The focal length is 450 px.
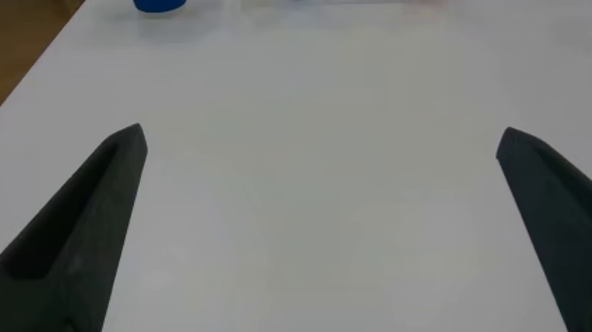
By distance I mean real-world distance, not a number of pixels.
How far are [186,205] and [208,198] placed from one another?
0.050 feet

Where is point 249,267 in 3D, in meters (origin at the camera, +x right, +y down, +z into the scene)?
(-0.027, 0.059, 0.265)

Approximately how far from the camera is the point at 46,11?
2.208m

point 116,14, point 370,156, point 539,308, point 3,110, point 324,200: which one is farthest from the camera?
point 116,14

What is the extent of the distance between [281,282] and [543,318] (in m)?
0.140

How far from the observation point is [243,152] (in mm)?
336

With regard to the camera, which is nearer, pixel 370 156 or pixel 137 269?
pixel 137 269

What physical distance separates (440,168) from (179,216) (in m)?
0.183

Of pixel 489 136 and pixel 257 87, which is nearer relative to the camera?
pixel 489 136

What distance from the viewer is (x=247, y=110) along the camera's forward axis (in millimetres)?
374

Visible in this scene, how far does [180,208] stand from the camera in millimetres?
297

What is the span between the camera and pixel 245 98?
1.272 ft

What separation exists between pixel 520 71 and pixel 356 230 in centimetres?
24.5

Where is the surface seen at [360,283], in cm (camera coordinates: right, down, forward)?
(3.6, 6.6, 25.5)

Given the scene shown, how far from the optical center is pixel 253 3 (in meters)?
0.524

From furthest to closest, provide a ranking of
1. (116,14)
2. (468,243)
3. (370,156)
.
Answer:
(116,14), (370,156), (468,243)

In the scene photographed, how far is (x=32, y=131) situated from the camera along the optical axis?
0.358 meters

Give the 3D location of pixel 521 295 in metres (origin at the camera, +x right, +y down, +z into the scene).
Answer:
(0.123, 0.071, 0.249)

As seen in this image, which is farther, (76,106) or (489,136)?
(76,106)

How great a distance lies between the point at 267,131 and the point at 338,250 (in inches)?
4.81

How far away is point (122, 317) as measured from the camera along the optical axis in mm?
242

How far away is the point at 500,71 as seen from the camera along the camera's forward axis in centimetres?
41.2

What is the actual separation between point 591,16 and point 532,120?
0.744 ft
